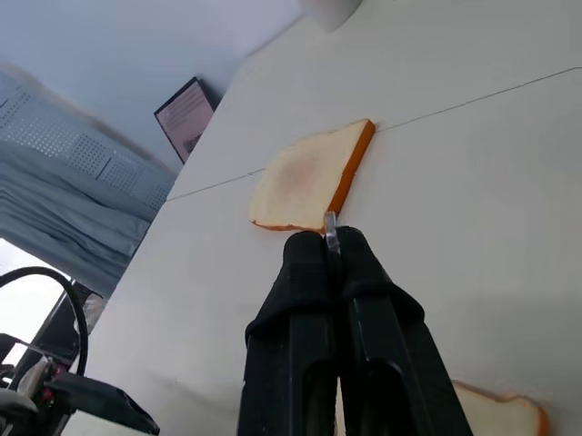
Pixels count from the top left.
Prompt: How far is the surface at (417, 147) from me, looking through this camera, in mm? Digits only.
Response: 264

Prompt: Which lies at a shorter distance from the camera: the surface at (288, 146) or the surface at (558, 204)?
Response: surface at (558, 204)

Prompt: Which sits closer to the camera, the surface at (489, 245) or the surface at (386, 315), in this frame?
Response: surface at (386, 315)

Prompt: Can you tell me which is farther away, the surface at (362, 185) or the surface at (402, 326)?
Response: surface at (362, 185)

